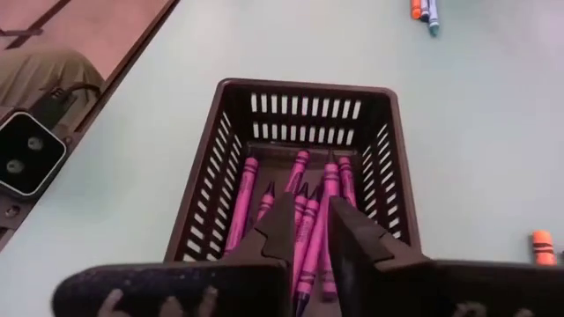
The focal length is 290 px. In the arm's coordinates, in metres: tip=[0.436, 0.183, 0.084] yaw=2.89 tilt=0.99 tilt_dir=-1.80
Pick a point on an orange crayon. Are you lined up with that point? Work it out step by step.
Orange crayon: at (543, 249)
Where the gripper would land if lowered vertically: (308, 264)
Gap right in the picture ≈ 0.145 m
Gap up in the picture ≈ 0.010 m
Picture right, in the arm's axes = (cos(yaw), sin(yaw)) = (cos(2.89), sin(2.89)) = (-0.969, 0.249)
Picture up, in the arm's axes = (-sin(yaw), cos(yaw)) = (-0.249, -0.969)
Move = gap right * picture right + gap up * picture up = 0.145 * (-0.969, 0.249) + 0.010 * (-0.249, -0.969) = (-0.143, 0.026) m
Target = tip + move = (0.436, 0.183) + (-0.143, 0.026) = (0.293, 0.209) m
Distance to move = sqrt((-0.143)^2 + 0.026^2) = 0.145 m
Lined up (within 0.02 m)? 0.145 >= 0.02, so no
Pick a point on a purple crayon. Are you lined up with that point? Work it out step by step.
Purple crayon: at (302, 158)
Where the gripper would land if lowered vertically: (308, 264)
Gap right in the picture ≈ -0.001 m
Gap up in the picture ≈ 0.073 m
Picture right, in the arm's axes = (cos(yaw), sin(yaw)) = (cos(2.89), sin(2.89)) = (-0.969, 0.249)
Picture up, in the arm's axes = (-sin(yaw), cos(yaw)) = (-0.249, -0.969)
Move = gap right * picture right + gap up * picture up = -0.001 * (-0.969, 0.249) + 0.073 * (-0.249, -0.969) = (-0.017, -0.071) m
Target = tip + move = (0.436, 0.183) + (-0.017, -0.071) = (0.419, 0.112) m
Distance to move = sqrt((-0.017)^2 + (-0.071)^2) = 0.073 m
Lined up (within 0.02 m)? 0.073 >= 0.02, so no
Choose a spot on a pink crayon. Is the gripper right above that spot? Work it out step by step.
Pink crayon: at (345, 170)
Where the gripper would land if lowered vertically: (308, 264)
Gap right in the picture ≈ 0.029 m
Gap up in the picture ≈ 0.064 m
Picture right, in the arm's axes = (cos(yaw), sin(yaw)) = (cos(2.89), sin(2.89)) = (-0.969, 0.249)
Picture up, in the arm's axes = (-sin(yaw), cos(yaw)) = (-0.249, -0.969)
Move = gap right * picture right + gap up * picture up = 0.029 * (-0.969, 0.249) + 0.064 * (-0.249, -0.969) = (-0.044, -0.055) m
Target = tip + move = (0.436, 0.183) + (-0.044, -0.055) = (0.392, 0.128) m
Distance to move = sqrt((-0.044)^2 + (-0.055)^2) = 0.070 m
Lined up (within 0.02 m)? 0.070 >= 0.02, so no
